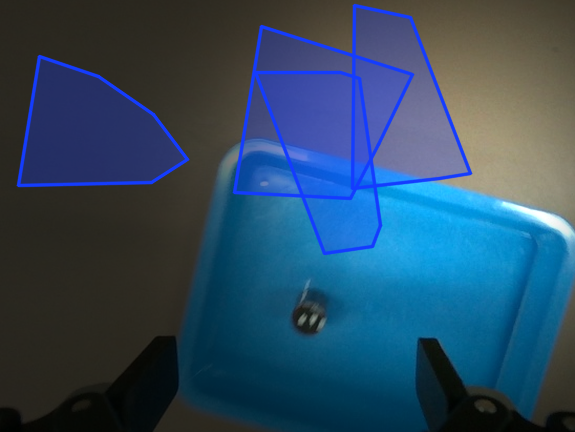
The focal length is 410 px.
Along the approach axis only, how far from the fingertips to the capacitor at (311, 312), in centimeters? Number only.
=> 18.4
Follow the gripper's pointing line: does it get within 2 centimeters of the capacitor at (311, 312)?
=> no
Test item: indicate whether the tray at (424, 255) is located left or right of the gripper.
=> right
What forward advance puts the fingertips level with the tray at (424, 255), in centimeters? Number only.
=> 22.7
